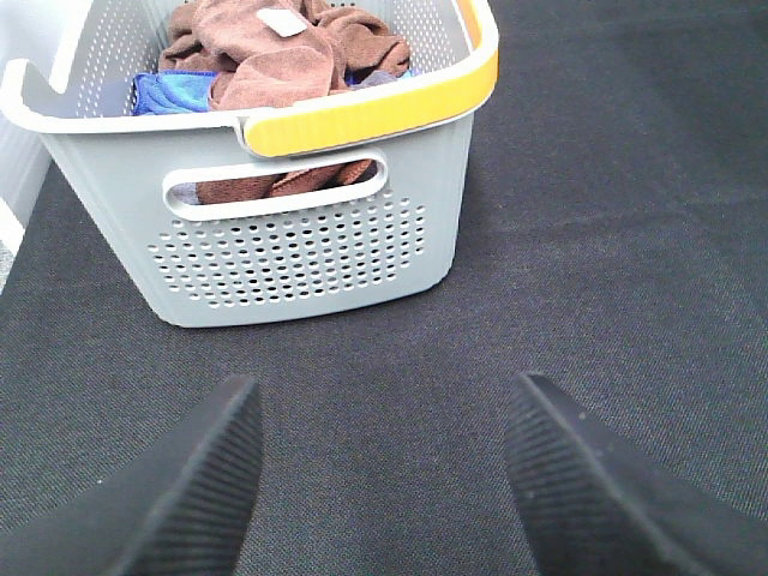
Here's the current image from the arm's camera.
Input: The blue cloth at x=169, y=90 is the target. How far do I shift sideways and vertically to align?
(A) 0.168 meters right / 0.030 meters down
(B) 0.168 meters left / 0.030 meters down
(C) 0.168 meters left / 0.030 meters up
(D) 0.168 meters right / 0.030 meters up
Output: C
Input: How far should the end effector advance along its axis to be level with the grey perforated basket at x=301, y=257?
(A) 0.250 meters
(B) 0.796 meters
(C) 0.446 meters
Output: A
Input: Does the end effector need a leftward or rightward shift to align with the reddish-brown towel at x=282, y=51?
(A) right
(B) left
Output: B
